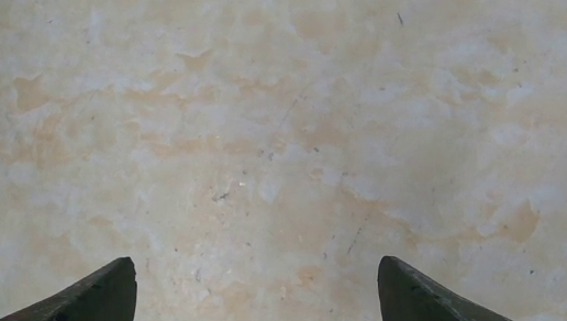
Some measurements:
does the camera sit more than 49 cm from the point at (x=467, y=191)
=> nope
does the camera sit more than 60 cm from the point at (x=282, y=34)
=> nope
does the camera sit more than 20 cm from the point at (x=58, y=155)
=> yep
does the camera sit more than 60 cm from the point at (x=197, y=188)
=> nope
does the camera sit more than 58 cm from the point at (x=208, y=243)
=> nope
